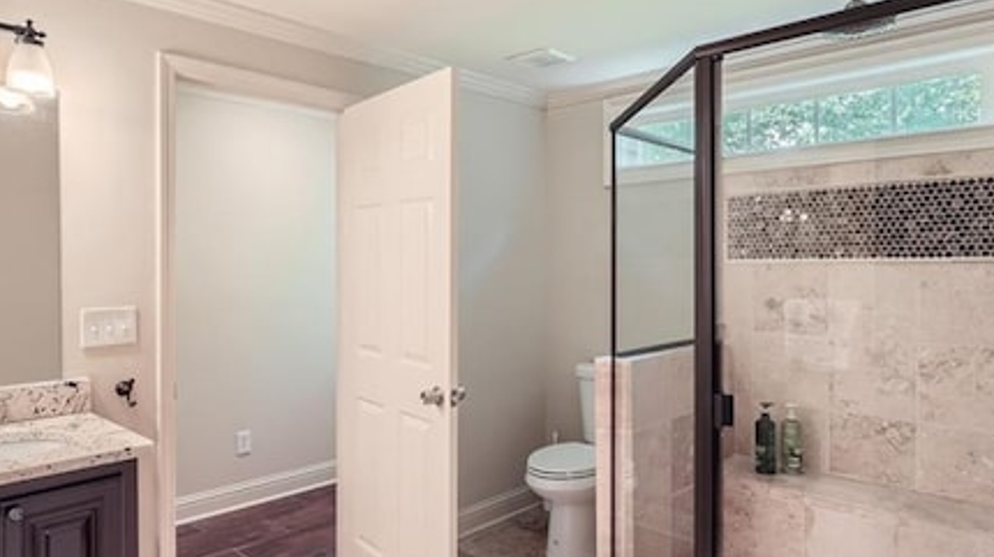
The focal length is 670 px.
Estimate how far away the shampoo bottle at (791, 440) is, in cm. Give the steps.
Opposite edges: (792, 405), (792, 475)
Physical span ≈ 29.5 cm
Apparent span = 475 − 405 = 70 px
Depth = focal length × physical span / apparent span = 670 × 29.5 / 70 = 282.4 cm
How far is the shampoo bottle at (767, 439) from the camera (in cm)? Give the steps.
Opposite edges: (764, 402), (766, 475)
Physical span ≈ 30.9 cm
Apparent span = √((766 − 764)² + (475 − 402)²) = 73 px
Depth = focal length × physical span / apparent span = 670 × 30.9 / 73 = 283.6 cm
